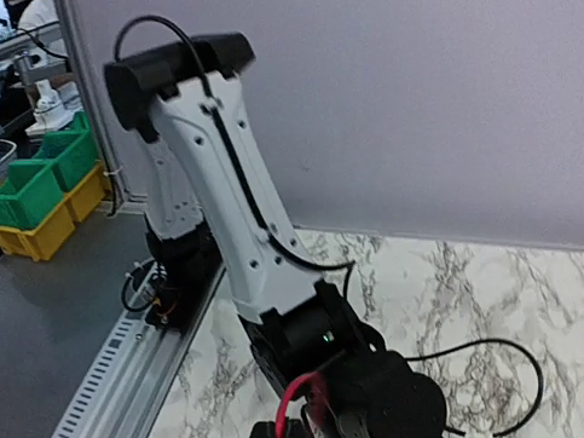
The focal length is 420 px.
Need depth of the surface at [185, 159] from the camera. Roughly is fine.
About 11 inches.
Need depth of the surface at [86, 278] from the camera. Roughly is fine.
About 26 inches.
Need depth of the surface at [160, 416] from the camera. Roughly is fine.
About 18 inches.
Need depth of the surface at [582, 32] from the camera. Roughly is fine.
About 19 inches.
